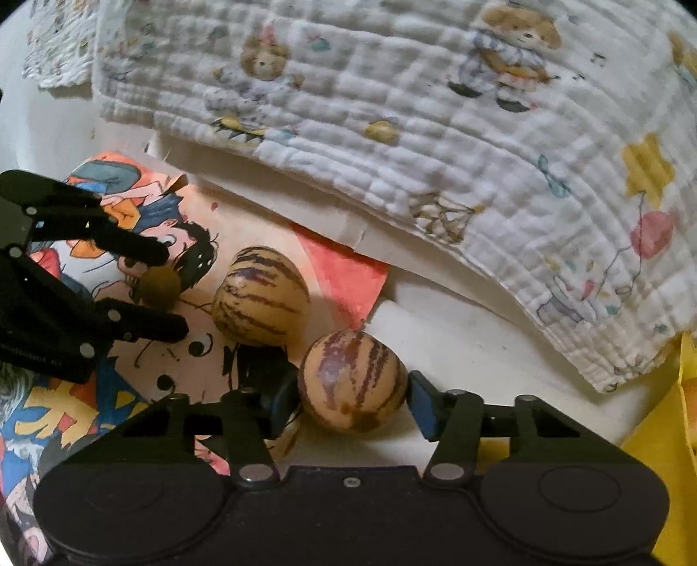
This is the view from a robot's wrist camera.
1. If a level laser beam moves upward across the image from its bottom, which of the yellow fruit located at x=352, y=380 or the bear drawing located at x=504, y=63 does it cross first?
the yellow fruit
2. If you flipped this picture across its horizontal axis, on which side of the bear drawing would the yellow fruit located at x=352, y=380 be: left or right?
left
